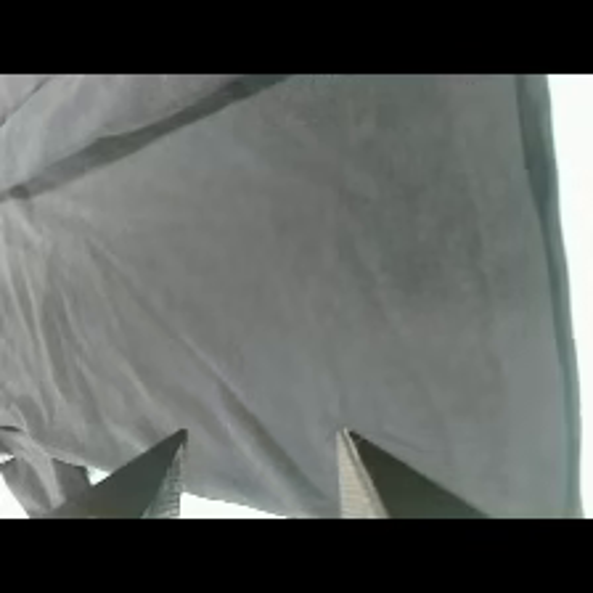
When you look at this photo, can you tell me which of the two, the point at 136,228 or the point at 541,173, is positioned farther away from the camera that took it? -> the point at 136,228
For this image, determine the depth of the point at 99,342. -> 422 millimeters
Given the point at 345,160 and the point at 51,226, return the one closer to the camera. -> the point at 345,160
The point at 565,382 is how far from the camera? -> 197 millimeters
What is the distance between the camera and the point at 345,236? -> 243 millimeters
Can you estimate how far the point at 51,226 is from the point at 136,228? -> 106 millimeters
